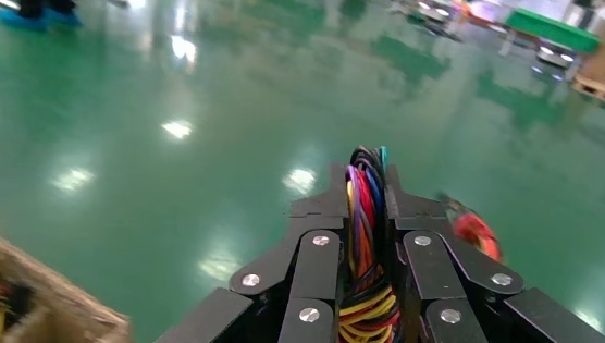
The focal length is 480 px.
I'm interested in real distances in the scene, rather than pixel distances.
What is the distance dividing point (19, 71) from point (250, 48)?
1566 mm

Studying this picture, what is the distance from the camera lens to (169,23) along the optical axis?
3.636 m

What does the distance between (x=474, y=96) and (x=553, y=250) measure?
1.927m

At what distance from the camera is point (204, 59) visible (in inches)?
128.37

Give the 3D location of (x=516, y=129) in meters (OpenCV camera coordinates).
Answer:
(1.708, -0.340, 3.688)

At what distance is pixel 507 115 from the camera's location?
3878 mm

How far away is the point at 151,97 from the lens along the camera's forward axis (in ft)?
8.721

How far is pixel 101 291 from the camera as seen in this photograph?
1559 millimetres

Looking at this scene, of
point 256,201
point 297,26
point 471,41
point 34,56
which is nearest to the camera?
point 256,201

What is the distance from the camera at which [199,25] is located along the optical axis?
3.758 metres

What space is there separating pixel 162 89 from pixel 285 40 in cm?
150.9

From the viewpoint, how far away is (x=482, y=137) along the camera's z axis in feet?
11.176

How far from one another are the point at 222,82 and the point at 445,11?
431.9cm

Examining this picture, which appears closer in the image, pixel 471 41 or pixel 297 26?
pixel 297 26

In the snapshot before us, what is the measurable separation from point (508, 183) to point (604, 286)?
846 mm

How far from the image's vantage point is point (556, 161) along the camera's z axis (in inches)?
132.05

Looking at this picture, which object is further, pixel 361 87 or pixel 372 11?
pixel 372 11

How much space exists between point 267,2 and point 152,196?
10.938 ft

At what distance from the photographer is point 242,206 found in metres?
2.051

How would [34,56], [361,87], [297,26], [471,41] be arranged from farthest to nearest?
[471,41], [297,26], [361,87], [34,56]

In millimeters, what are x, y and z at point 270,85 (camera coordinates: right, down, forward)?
(-208, -568, 3156)

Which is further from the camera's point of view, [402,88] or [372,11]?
[372,11]

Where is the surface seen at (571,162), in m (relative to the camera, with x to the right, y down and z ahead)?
(2.015, -0.066, 3.420)
